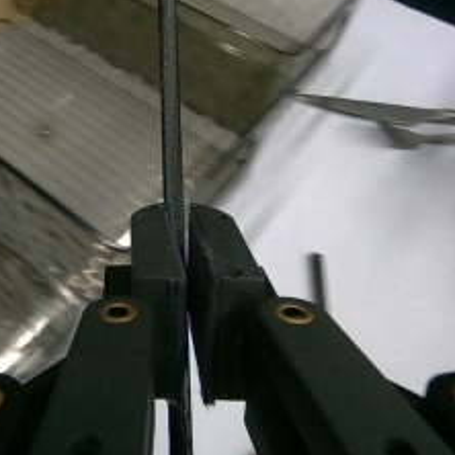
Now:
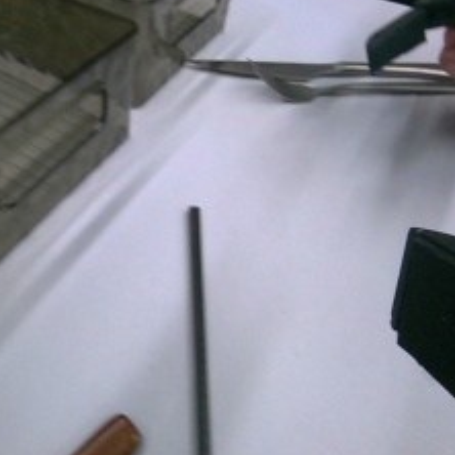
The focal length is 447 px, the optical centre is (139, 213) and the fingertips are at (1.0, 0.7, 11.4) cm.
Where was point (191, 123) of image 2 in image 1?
[305, 163]
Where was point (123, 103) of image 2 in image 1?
[257, 146]
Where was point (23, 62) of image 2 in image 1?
[150, 85]
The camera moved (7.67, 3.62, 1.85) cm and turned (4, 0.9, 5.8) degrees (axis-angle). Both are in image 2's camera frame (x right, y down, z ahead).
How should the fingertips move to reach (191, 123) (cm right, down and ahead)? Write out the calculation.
In image 1: (305, 163)
Lens distortion: small
With the camera's turn undone = (305, 163) rotated by (-4, -0.9, -5.8) degrees = (292, 179)
Shift in x = 292 - 191 = 101 px
Pixels from centre = 292 - 139 = 153 px
Depth = (focal length * move right - pixels from centre * move ahead) / shift = (447 * 7.67 - 153 * 1.85) / 101 = (3428.49 - 283.05) / 101 = 3145.44 / 101 = 31.1 cm
Right of the camera = (x - centre x) * depth / focal length = (191 - 139) * 31.1 / 447 = 3.6 cm
Down from the camera = (y - centre y) * depth / focal length = (123 - 213) * 31.1 / 447 = -6.3 cm
From the fingertips = (right, down, depth) - fingertips = (3.6, -6.3, 31.1) - (1.0, 0.7, 11.4) = (2.6, -7.0, 19.7) cm
Would closing now pinch that exact spot? no
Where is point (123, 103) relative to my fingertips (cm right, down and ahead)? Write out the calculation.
In image 1: (257, 146)
Lens distortion: small
With the camera's turn undone = (257, 146) rotated by (-4, -0.9, -5.8) degrees = (243, 167)
Shift in x = 243 - 123 = 120 px
Pixels from centre = 243 - 139 = 104 px
Depth = (focal length * move right - pixels from centre * move ahead) / shift = (447 * 7.67 - 104 * 1.85) / 120 = (3428.49 - 192.4) / 120 = 3236.09 / 120 = 27.0 cm
Right of the camera = (x - centre x) * depth / focal length = (123 - 139) * 27.0 / 447 = -1.0 cm
Down from the camera = (y - centre y) * depth / focal length = (103 - 213) * 27.0 / 447 = -6.6 cm
From the fingertips = (right, down, depth) - fingertips = (-1.0, -6.6, 27.0) - (1.0, 0.7, 11.4) = (-2.0, -7.3, 15.6) cm
Would closing now pinch that exact spot? no
